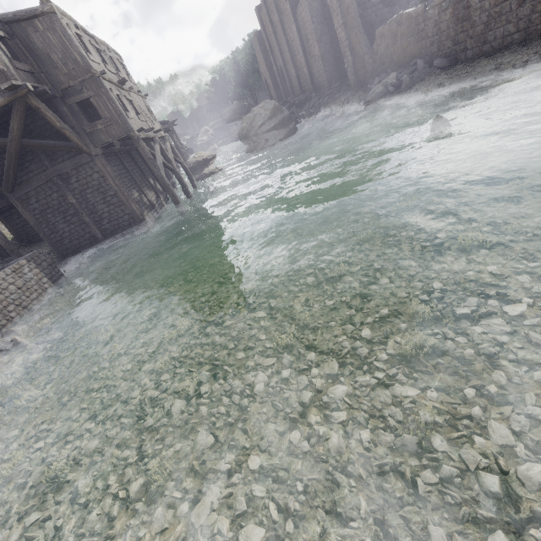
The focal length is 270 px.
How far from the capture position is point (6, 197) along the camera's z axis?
16375mm

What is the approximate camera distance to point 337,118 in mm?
20547

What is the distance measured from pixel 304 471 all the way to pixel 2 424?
20.4ft

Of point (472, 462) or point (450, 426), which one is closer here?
point (472, 462)

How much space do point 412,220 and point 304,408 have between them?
192 inches

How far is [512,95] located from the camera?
9289 mm

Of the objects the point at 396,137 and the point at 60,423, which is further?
the point at 396,137

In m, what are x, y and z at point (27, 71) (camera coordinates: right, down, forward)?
(-10.44, -8.56, 11.62)

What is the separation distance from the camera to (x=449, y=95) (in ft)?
40.0

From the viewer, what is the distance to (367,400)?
128 inches

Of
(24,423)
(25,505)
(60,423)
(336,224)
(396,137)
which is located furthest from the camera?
(396,137)

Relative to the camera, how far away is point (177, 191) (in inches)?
940

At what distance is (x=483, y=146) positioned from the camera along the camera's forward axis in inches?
306

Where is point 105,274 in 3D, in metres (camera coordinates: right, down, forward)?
(-6.90, 0.16, 11.30)

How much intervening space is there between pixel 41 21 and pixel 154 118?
9.08 meters

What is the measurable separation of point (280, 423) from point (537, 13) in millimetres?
17900

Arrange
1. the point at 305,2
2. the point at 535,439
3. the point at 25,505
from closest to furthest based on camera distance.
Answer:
the point at 535,439, the point at 25,505, the point at 305,2

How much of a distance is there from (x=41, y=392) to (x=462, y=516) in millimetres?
7418

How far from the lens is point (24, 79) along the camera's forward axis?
11.3 meters

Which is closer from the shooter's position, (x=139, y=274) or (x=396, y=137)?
(x=139, y=274)

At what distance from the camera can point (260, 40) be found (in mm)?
45125

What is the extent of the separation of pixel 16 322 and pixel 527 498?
43.3 ft

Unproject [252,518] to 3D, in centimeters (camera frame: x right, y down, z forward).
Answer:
(-18, 248, 271)
